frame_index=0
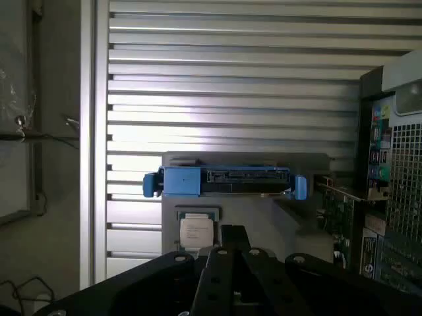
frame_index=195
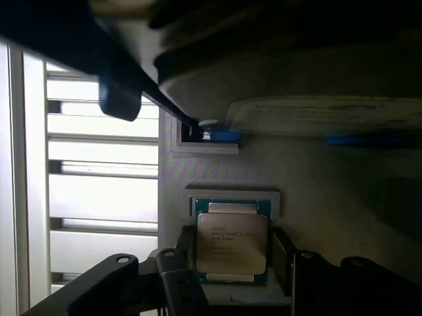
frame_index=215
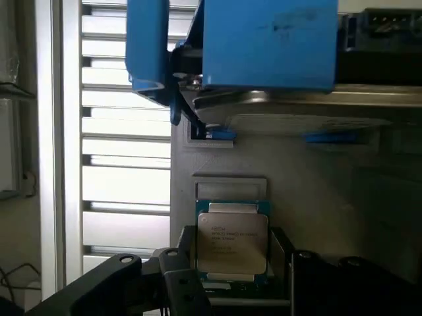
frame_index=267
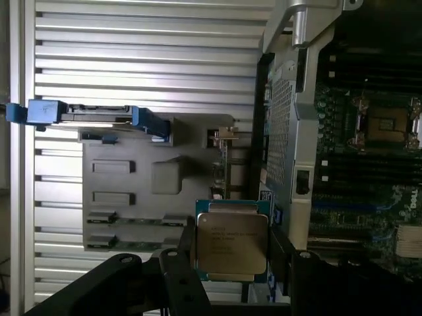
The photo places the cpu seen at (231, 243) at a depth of 144 mm.
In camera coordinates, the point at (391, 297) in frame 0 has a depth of 80 mm.
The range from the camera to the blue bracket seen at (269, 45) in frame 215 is 49 mm.
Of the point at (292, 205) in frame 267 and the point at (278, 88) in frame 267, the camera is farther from the point at (278, 88) in frame 267.
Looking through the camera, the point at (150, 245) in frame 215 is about 223 mm away.
